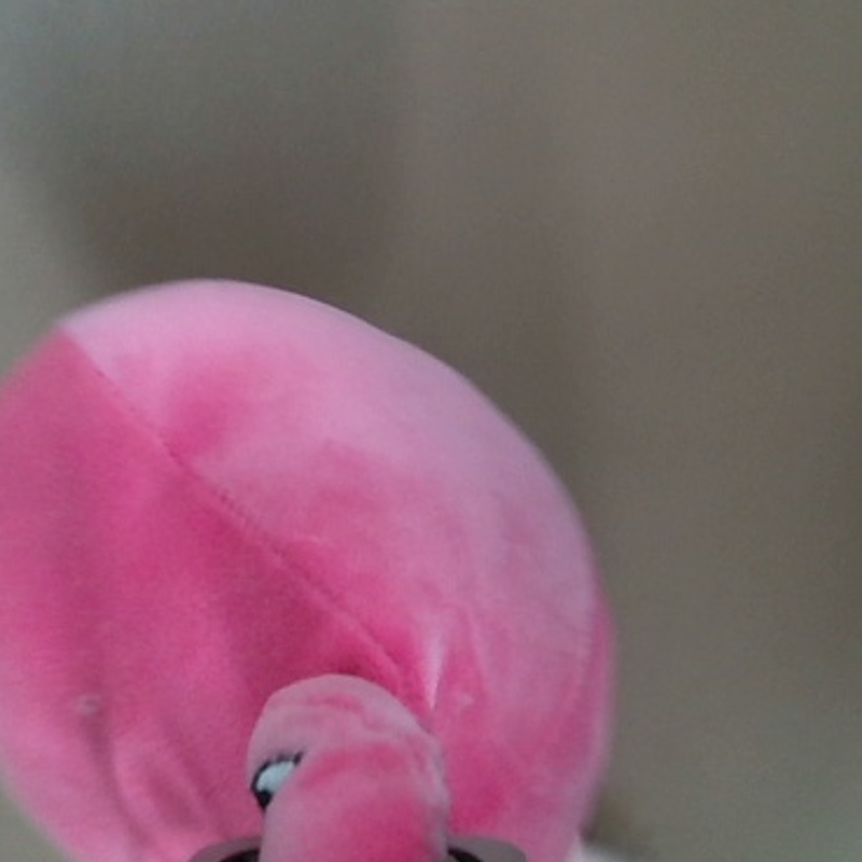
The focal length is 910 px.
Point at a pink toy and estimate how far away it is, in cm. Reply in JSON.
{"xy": [253, 550], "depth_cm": 18.0}
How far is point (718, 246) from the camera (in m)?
0.452
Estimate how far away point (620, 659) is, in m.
0.539
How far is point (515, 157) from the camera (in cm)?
40.1
